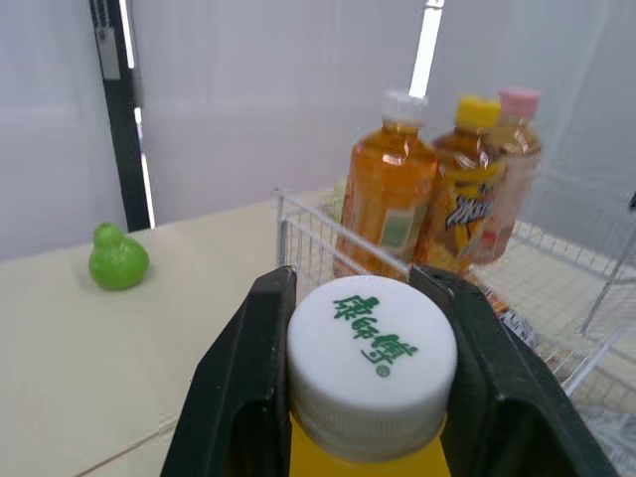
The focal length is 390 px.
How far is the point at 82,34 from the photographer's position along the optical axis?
619 mm

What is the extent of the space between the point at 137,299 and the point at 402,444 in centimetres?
49.9

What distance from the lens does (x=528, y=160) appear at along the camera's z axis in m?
0.289

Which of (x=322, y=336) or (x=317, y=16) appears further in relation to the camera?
(x=317, y=16)

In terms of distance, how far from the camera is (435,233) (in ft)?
0.916

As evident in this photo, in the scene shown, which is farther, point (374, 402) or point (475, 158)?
point (475, 158)

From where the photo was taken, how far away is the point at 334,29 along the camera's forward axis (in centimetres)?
89.2

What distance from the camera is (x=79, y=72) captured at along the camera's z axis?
0.636 m

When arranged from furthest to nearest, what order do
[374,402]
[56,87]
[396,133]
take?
[56,87], [396,133], [374,402]

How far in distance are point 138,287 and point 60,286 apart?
0.331ft

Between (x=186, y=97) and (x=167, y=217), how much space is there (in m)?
0.257

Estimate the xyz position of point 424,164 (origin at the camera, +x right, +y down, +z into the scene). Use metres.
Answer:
(0.067, -0.047, 0.247)

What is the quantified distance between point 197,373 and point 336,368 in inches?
0.89

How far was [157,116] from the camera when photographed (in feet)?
2.449

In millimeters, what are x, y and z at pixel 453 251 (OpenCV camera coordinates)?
(98, 9, 285)

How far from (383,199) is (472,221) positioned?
0.233ft

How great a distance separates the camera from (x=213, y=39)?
2.441ft

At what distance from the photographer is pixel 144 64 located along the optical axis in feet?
2.272

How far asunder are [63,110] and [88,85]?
0.196 ft

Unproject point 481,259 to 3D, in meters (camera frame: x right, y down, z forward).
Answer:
(0.135, 0.017, 0.325)

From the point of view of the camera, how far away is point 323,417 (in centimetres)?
6.5

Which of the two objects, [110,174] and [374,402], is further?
[110,174]

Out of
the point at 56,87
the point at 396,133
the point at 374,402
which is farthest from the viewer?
the point at 56,87
